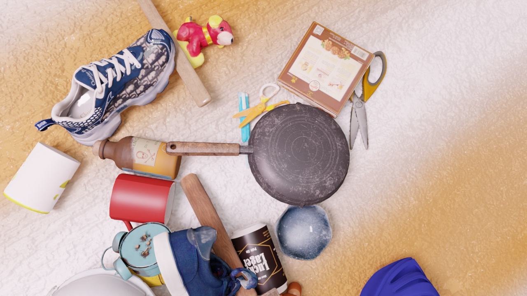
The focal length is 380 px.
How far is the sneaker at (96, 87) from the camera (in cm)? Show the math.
Opposite edges: (39, 131), (160, 29)
Actual size across the view ≈ 28.0 cm
Size in the image = √((160 - 39)² + (131 - 29)²) = 158 px
Depth = focal length × actual size / size in the image = 380 × 28.0 / 158 = 67.3 cm
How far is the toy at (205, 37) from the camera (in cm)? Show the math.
Opposite edges: (183, 52), (227, 22)
Actual size across the view ≈ 10.6 cm
Size in the image = √((227 - 183)² + (52 - 22)²) = 53 px
Depth = focal length × actual size / size in the image = 380 × 10.6 / 53 = 76.0 cm
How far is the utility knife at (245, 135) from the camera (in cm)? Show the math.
Opposite edges: (242, 92), (248, 167)
Actual size across the view ≈ 15.3 cm
Size in the image = √((248 - 242)² + (167 - 92)²) = 75 px
Depth = focal length × actual size / size in the image = 380 × 15.3 / 75 = 77.5 cm
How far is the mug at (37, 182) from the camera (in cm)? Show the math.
Opposite edges: (58, 150), (22, 206)
Actual size across the view ≈ 12.2 cm
Size in the image = √((58 - 22)² + (206 - 150)²) = 67 px
Depth = focal length × actual size / size in the image = 380 × 12.2 / 67 = 69.2 cm
